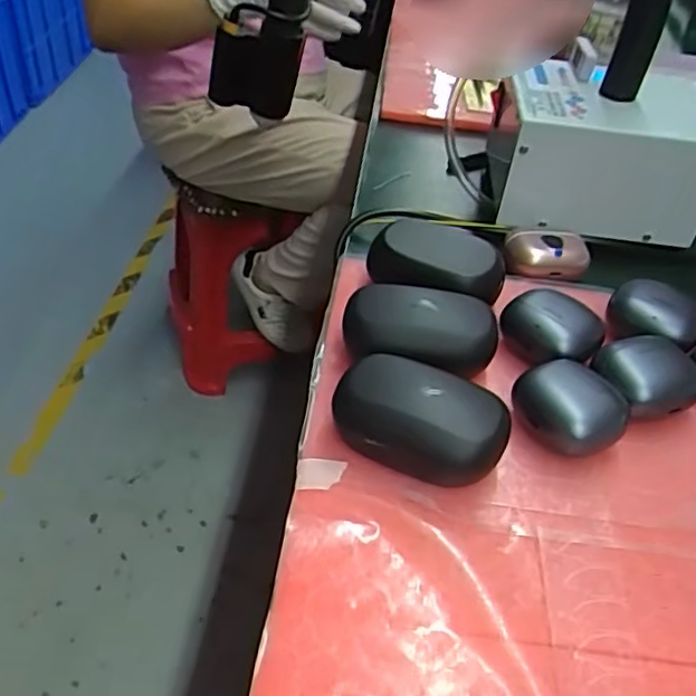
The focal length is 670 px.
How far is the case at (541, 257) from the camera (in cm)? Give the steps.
Edge pixels: (503, 252), (590, 256)
Real size ≈ 6.2 cm
Apparent size = √((590 − 503)² + (256 − 252)²) = 87 px
Distance from the camera = focal length × real size ÷ apparent size = 670 × 6.2 ÷ 87 = 47.7 cm
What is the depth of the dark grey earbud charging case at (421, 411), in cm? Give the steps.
Edge pixels: (336, 385), (503, 453)
Real size ≈ 9.1 cm
Apparent size = √((503 − 336)² + (453 − 385)²) = 180 px
Distance from the camera = focal length × real size ÷ apparent size = 670 × 9.1 ÷ 180 = 33.9 cm
